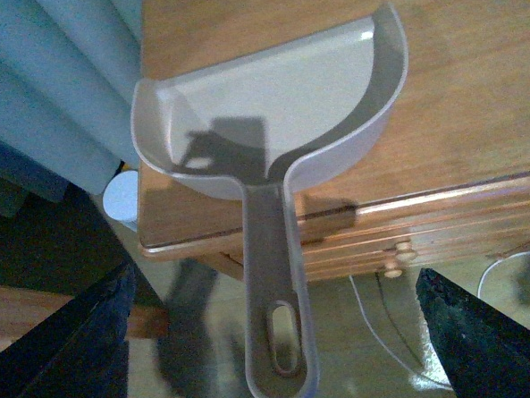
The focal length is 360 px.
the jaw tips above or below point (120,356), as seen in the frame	above
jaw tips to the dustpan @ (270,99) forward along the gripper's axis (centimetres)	24.4
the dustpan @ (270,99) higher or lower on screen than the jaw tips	higher
